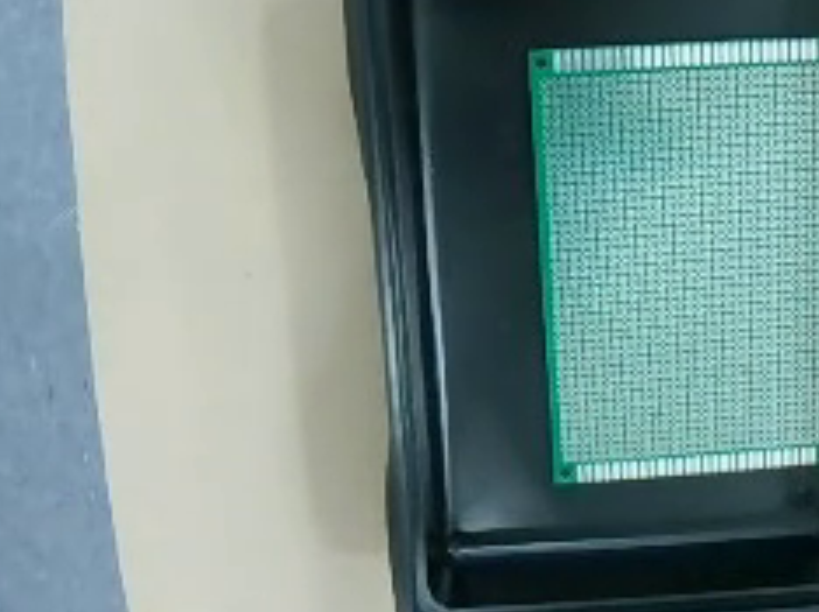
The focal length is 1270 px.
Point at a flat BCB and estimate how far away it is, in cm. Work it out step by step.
Pixel: (684, 264)
Edge pixels: (683, 44), (707, 474)
Apparent span = √((707 - 683)² + (474 - 44)²) = 431 px
Actual span ≈ 11.8 cm
Distance = focal length · actual span / apparent span = 1270 · 11.8 / 431 = 34.8 cm
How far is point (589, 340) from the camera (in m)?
0.334
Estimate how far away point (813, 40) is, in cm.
31.3
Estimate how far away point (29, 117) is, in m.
1.157
